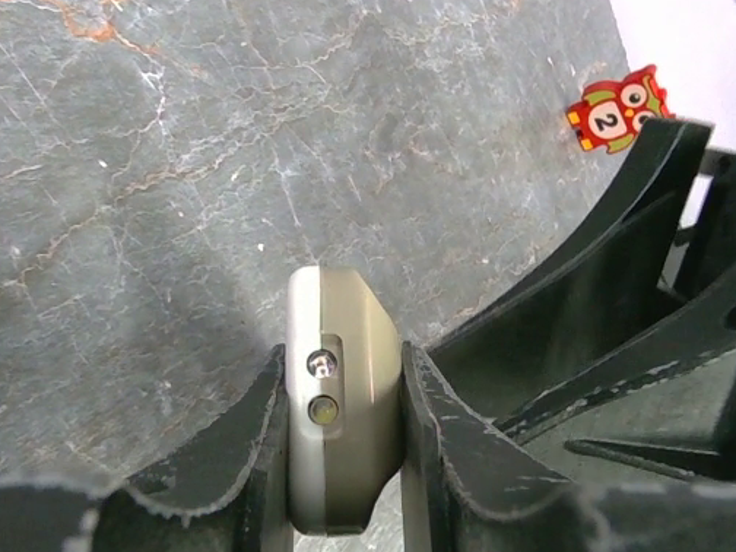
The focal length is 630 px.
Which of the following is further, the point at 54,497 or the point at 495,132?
the point at 495,132

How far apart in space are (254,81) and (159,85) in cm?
4.5

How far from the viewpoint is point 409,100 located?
1.089ft

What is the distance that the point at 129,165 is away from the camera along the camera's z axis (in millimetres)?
198

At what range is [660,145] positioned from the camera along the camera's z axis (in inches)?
7.20

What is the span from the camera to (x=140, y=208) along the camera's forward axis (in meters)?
0.20

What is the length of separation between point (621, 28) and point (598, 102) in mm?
279

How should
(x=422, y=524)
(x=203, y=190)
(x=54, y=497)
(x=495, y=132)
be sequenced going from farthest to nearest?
(x=495, y=132), (x=203, y=190), (x=422, y=524), (x=54, y=497)

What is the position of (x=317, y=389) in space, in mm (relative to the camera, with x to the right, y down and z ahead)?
(-9, 19, 106)

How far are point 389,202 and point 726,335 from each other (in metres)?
0.19

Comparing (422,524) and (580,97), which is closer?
(422,524)

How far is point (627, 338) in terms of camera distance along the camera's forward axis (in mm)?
189

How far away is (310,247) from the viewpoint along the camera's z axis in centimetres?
25.1

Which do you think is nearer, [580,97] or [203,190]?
[203,190]

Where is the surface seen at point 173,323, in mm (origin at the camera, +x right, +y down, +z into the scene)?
(-61, 15, 197)

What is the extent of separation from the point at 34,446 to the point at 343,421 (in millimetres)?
100

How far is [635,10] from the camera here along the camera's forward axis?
27.61 inches

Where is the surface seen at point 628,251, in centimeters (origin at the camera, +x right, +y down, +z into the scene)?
(7.4, -0.7, 18.0)

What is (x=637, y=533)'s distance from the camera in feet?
0.11

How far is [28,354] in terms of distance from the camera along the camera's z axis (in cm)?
16.3

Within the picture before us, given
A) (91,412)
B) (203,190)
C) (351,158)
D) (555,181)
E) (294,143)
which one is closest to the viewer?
(91,412)

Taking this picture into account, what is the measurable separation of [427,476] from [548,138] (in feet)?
1.36
